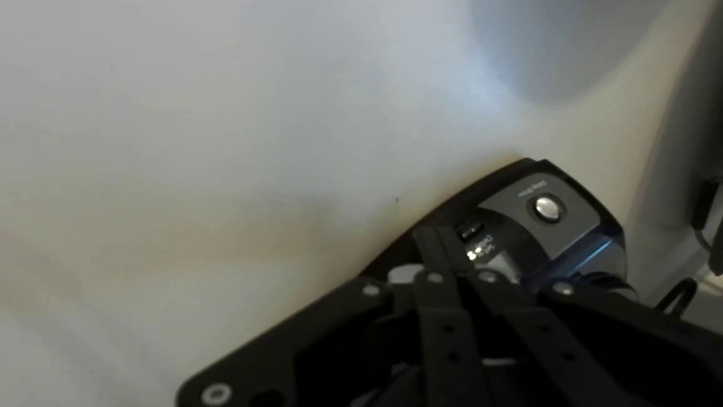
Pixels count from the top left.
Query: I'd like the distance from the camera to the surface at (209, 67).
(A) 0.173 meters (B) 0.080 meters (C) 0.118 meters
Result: (C)
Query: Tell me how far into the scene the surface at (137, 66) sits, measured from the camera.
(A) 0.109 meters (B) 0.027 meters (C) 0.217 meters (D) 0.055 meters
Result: (A)
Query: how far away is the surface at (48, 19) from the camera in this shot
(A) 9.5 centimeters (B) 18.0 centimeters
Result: (A)
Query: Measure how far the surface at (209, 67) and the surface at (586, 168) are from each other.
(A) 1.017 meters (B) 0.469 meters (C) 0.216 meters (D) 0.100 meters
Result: (C)
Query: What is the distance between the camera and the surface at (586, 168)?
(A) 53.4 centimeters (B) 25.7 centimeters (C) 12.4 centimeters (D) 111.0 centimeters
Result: (B)
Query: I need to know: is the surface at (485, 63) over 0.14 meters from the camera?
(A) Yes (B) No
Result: (A)
